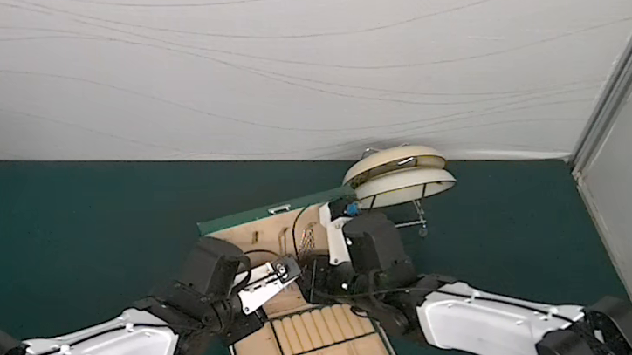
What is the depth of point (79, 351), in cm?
55.0
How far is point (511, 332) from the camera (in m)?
0.583
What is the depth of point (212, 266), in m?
0.718
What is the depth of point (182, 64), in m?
1.094
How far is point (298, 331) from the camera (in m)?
0.946
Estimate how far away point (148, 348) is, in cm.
63.2
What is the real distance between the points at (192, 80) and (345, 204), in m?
0.412
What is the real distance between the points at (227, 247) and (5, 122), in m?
0.626
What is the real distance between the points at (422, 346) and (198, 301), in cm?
25.6
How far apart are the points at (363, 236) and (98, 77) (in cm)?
60.6
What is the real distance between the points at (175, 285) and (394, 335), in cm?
25.7
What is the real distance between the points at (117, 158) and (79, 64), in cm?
20.4
